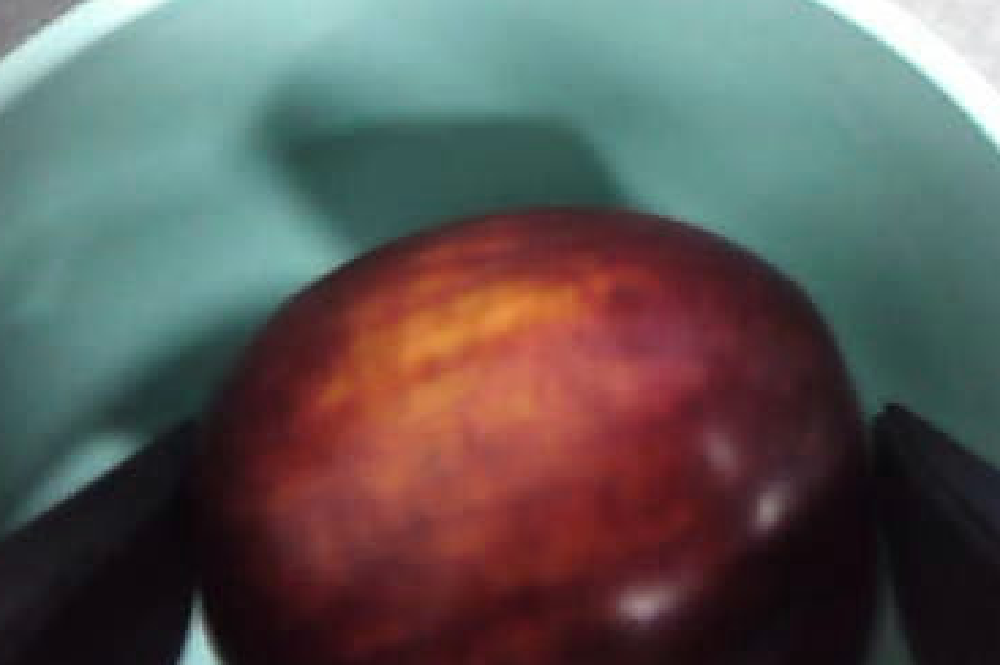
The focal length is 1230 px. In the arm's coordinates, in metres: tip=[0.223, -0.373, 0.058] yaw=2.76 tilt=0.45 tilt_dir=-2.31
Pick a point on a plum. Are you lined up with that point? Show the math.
Plum: at (535, 502)
Going straight down, the gripper lands at: (559, 448)
Offset right in the image: about -0.007 m
Offset up in the image: about 0.001 m
Image right, in the arm's axes = (cos(yaw), sin(yaw)) = (cos(2.76), sin(2.76)) = (-0.928, 0.372)
Image up, in the arm's axes = (-sin(yaw), cos(yaw)) = (-0.372, -0.928)
Move = offset right * image right + offset up * image up = -0.007 * (-0.928, 0.372) + 0.001 * (-0.372, -0.928) = (0.006, -0.004) m
Target = tip + move = (0.223, -0.373) + (0.006, -0.004) = (0.229, -0.377) m
Length of the move = sqrt(0.006^2 + (-0.004)^2) = 0.007 m
Lined up (within 0.02 m)? 0.007 < 0.02, so yes
